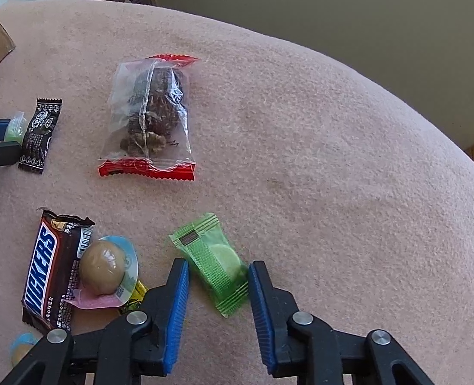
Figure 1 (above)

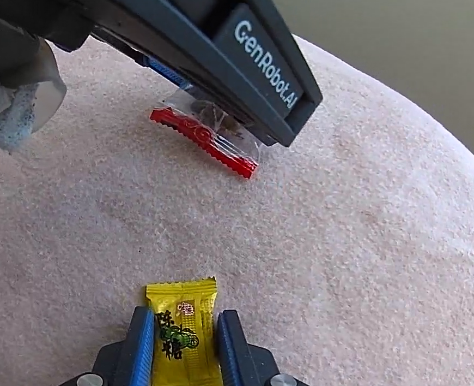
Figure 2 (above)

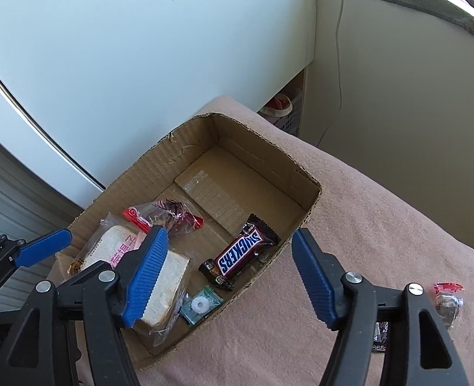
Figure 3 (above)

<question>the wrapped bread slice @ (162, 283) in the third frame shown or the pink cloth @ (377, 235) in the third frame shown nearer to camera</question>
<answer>wrapped bread slice</answer>
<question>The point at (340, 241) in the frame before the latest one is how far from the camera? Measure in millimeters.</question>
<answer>144</answer>
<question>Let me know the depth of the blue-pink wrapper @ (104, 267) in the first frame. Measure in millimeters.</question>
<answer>109</answer>
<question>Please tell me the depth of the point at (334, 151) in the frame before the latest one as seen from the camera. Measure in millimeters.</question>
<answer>170</answer>
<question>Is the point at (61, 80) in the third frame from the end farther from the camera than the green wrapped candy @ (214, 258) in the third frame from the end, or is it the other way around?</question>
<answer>point at (61, 80) in the third frame from the end</answer>
